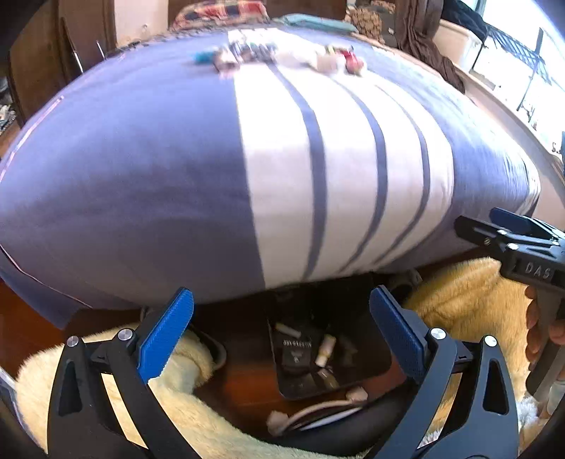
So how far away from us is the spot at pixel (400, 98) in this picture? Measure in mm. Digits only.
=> 178
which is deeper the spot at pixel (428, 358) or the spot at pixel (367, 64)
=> spot at pixel (367, 64)
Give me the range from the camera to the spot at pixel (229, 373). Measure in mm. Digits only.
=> 427
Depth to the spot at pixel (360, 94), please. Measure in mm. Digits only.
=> 164
